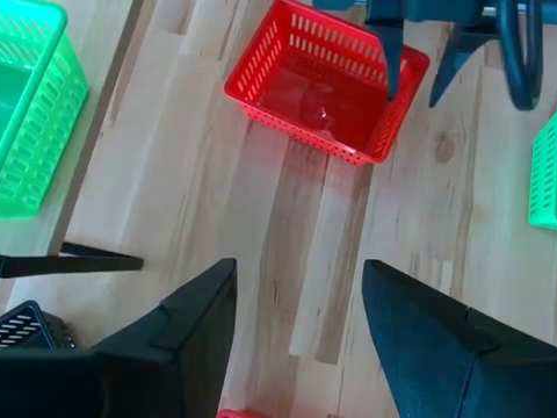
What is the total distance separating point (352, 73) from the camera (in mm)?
386

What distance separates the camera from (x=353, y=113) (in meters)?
0.382

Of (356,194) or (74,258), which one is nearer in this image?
(74,258)

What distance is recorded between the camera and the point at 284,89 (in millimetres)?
389

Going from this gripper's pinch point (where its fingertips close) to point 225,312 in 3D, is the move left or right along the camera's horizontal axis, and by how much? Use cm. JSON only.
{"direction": "left", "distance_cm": 2.1}

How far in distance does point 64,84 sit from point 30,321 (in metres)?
0.205

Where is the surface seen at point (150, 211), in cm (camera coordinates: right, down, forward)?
(-12.5, 0.3, 36.4)

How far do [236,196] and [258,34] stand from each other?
15.1cm

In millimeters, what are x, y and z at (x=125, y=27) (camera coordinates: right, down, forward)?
(-101, -120, 245)

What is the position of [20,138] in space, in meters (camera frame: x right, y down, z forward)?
(-0.121, -0.033, 0.173)

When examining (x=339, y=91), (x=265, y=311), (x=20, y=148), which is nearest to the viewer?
(x=20, y=148)

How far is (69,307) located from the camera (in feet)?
1.131

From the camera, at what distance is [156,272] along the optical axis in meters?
0.351

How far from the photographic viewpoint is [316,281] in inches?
13.67

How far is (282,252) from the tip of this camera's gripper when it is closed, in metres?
0.245

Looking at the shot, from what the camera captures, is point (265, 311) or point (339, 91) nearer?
point (265, 311)

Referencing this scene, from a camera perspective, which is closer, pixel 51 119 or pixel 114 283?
pixel 51 119

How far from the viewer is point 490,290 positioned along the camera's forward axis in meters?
0.343

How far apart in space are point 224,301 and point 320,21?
33.6cm

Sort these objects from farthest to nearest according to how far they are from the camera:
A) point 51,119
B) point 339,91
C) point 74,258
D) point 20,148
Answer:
point 339,91
point 74,258
point 51,119
point 20,148

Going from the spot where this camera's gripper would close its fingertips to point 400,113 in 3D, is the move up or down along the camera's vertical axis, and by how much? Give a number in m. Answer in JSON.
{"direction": "up", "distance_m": 0.103}

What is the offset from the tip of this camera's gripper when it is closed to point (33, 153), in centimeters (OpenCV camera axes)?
(-13.4, -4.8, 7.9)

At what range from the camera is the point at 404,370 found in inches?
3.19

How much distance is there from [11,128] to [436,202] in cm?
33.6

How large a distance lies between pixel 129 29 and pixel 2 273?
0.170 m

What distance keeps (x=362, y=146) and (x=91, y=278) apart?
290 millimetres

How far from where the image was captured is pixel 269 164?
0.373 meters
